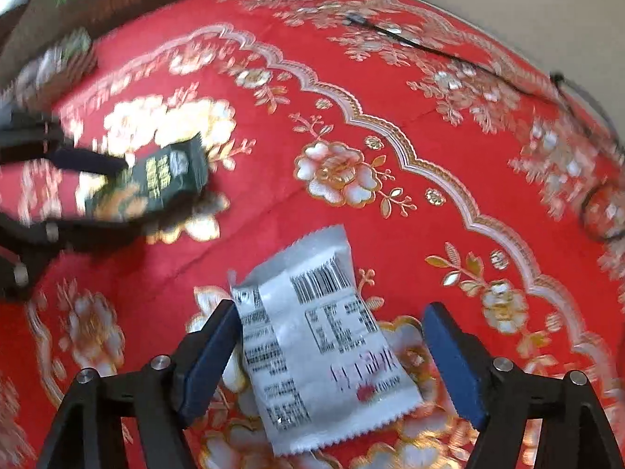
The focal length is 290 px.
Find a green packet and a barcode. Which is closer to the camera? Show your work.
Green packet: at (165, 183), depth: about 13.8 cm
Barcode: at (323, 280), depth: about 11.3 cm
Depths: 11.3 < 13.8
Closer to the camera: barcode
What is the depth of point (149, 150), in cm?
16.4
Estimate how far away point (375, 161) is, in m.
0.17
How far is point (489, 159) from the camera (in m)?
0.17
